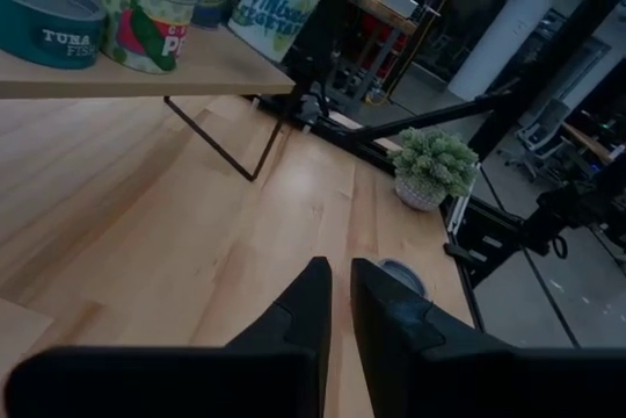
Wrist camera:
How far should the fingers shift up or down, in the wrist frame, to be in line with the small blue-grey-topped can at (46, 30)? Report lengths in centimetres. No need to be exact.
up by 8 cm
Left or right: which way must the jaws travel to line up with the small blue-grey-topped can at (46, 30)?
left
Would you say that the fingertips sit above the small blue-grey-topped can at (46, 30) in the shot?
no
